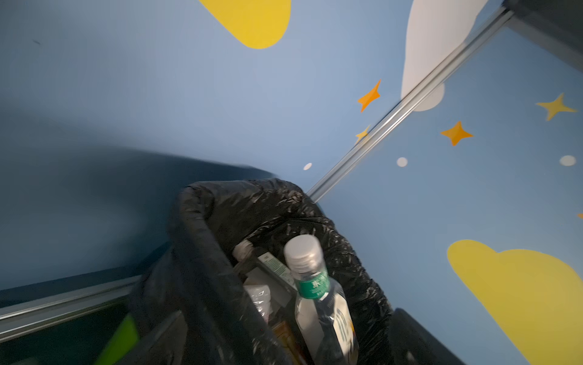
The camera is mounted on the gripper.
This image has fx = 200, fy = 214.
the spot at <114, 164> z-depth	210 millimetres
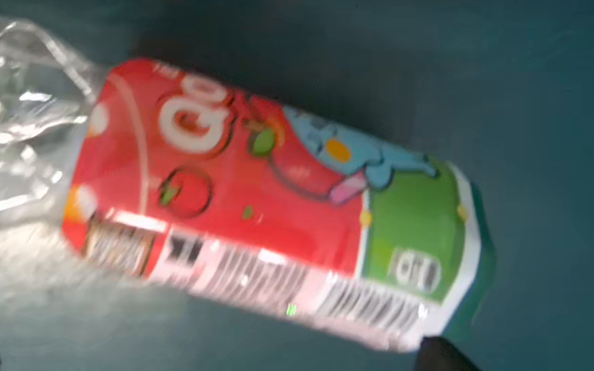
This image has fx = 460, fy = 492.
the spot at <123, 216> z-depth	115 millimetres
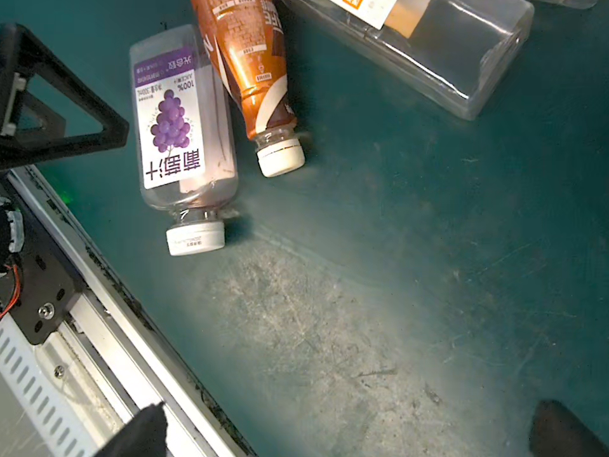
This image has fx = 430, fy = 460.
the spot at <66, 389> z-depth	400 millimetres
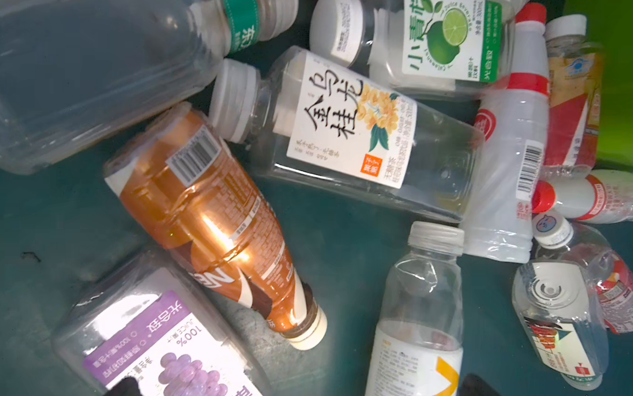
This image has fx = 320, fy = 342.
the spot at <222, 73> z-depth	161 millimetres
